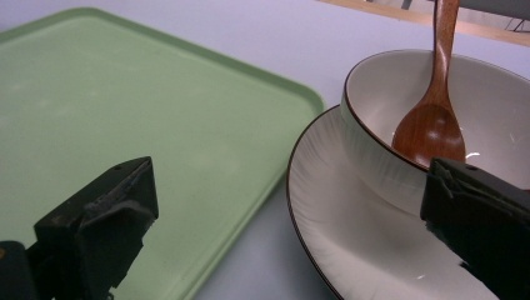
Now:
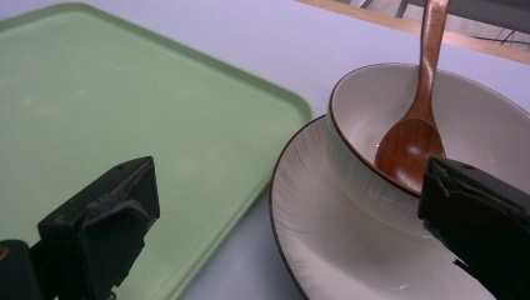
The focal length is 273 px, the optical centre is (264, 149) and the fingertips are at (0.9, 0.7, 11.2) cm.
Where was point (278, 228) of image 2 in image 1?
[297, 217]
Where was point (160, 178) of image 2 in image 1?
[173, 174]
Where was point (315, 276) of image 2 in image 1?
[336, 264]
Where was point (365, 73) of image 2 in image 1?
[379, 59]
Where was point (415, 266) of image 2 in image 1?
[436, 253]
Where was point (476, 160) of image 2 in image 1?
[497, 142]
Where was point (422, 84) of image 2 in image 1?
[437, 70]
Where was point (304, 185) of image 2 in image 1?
[319, 175]
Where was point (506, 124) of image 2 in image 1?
[527, 105]
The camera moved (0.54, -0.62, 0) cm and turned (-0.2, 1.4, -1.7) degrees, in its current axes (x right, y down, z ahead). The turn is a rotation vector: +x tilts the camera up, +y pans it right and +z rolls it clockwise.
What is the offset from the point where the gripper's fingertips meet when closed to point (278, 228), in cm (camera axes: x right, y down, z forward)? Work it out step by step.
Match in image 1: (297, 217)
Lens distortion: small
Without the rotation = (297, 217) rotated by (0.2, -1.4, 1.7) degrees = (288, 217)
Disparity in y = 217 - 228 = -11 px
Pixels from centre = 217 - 149 = 68 px
Depth = (focal length * move down - pixels from centre * move ahead) / disparity = (273 * (-0.62) - 68 * 0) / (-11) = (-169.26 - 0) / (-11) = -169.26 / (-11) = 15.4 cm
Right of the camera = (x - centre x) * depth / focal length = (278 - 264) * 15.4 / 273 = 0.8 cm
Down from the camera = (y - centre y) * depth / focal length = (228 - 149) * 15.4 / 273 = 4.5 cm
Offset = (right, down, depth) - fingertips = (0.8, 4.5, 15.4) - (0.9, 0.7, 11.2) = (-0.1, 3.8, 4.2) cm
Between the fingers? no
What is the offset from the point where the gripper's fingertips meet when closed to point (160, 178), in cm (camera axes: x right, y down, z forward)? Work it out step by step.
Match in image 1: (173, 174)
Lens distortion: small
Without the rotation = (173, 174) rotated by (0.2, -1.4, 1.7) degrees = (165, 170)
Disparity in y = 170 - 178 = -8 px, too small to triangulate
Depth by eye ~ 19.8 cm
Right of the camera = (x - centre x) * depth / focal length = (160 - 264) * 19.8 / 273 = -7.5 cm
Down from the camera = (y - centre y) * depth / focal length = (178 - 149) * 19.8 / 273 = 2.1 cm
Offset = (right, down, depth) - fingertips = (-7.5, 2.1, 19.8) - (0.9, 0.7, 11.2) = (-8.4, 1.4, 8.6) cm
Between the fingers? no
